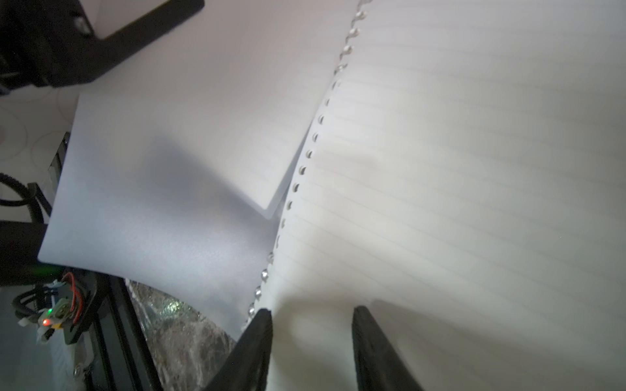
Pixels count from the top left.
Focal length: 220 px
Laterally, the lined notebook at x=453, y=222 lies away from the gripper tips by 5.7 cm right.
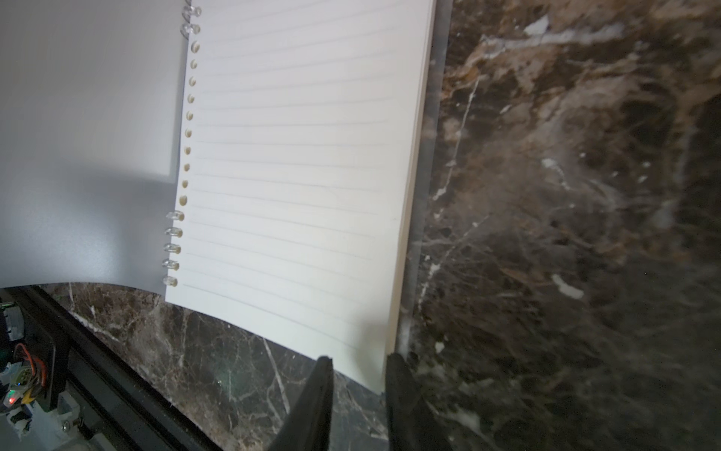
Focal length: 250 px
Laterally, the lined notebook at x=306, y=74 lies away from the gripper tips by 2.7 cm left.
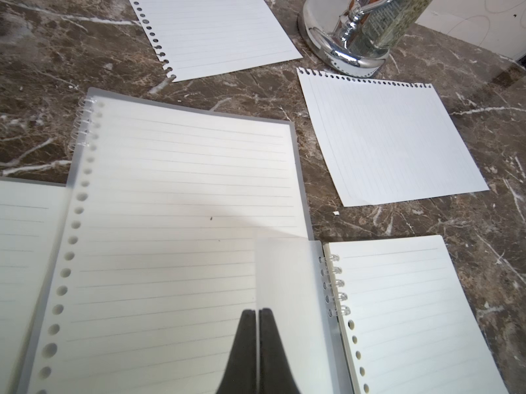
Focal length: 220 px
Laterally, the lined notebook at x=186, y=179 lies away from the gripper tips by 5.7 cm left.
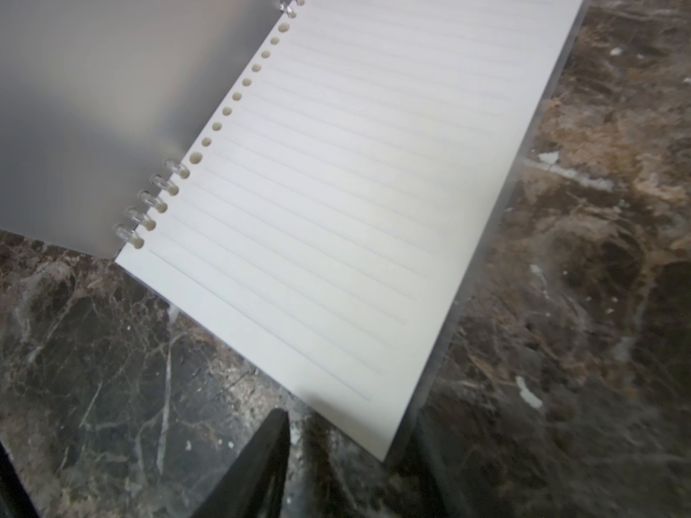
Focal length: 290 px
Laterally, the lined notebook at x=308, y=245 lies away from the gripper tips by 1.9 cm left.
